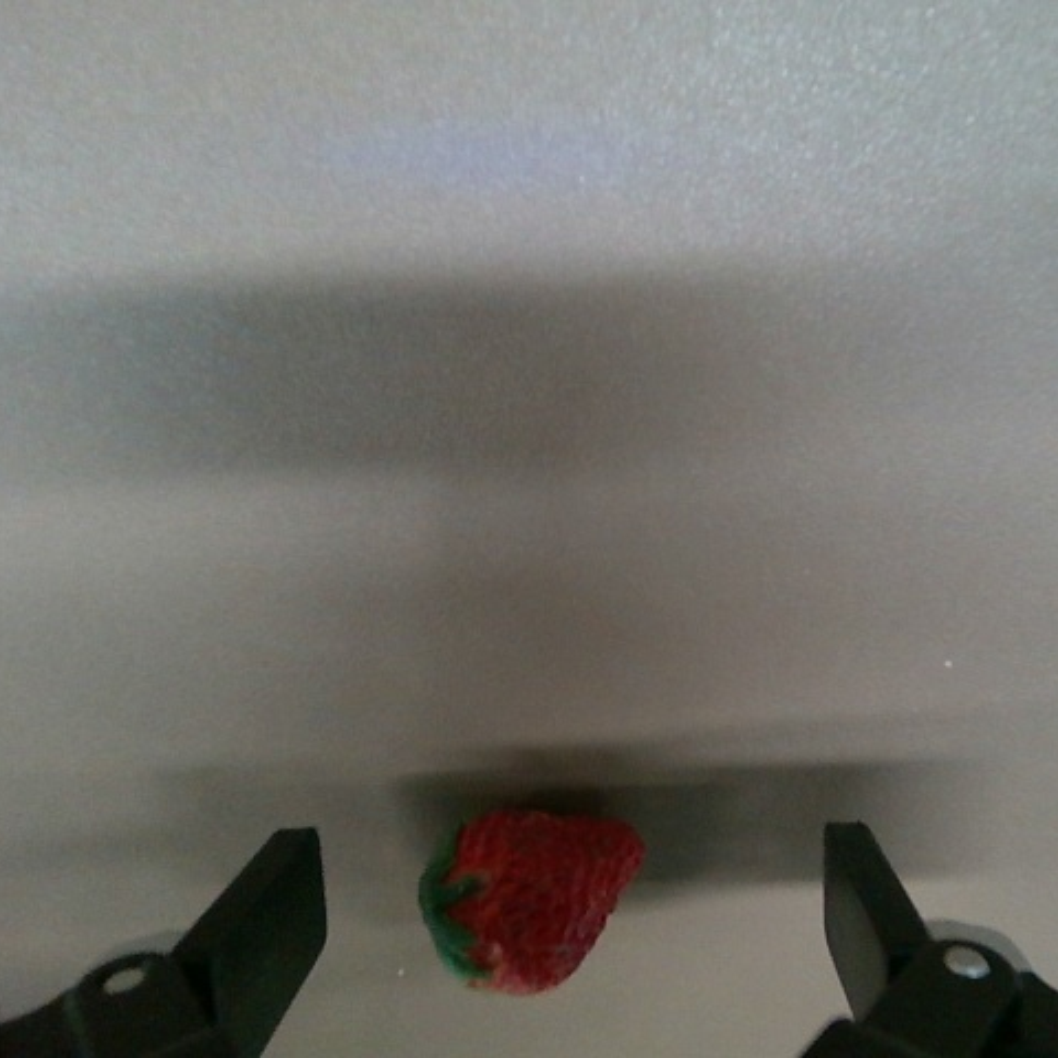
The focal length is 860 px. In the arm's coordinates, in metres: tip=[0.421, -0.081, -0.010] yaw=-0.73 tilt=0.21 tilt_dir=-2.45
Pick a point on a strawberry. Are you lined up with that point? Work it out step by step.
Strawberry: pixel (521, 891)
Where the gripper would land: (575, 842)
Error right in the picture ≈ -0.008 m
Error up in the picture ≈ 0.003 m
Picture right, in the arm's axes = (cos(yaw), sin(yaw)) = (cos(-0.73), sin(-0.73)) = (0.745, -0.667)
Picture up, in the arm's axes = (-sin(yaw), cos(yaw)) = (0.667, 0.745)
Move = error right · picture right + error up · picture up = -0.008 · (0.745, -0.667) + 0.003 · (0.667, 0.745) = (-0.004, 0.008) m
Goal = tip + move = (0.421, -0.081) + (-0.004, 0.008) = (0.417, -0.073) m
Length of the move = √((-0.004)² + 0.008²) = 0.009 m
Lined up (within 0.02 m)? 0.009 < 0.02, so yes
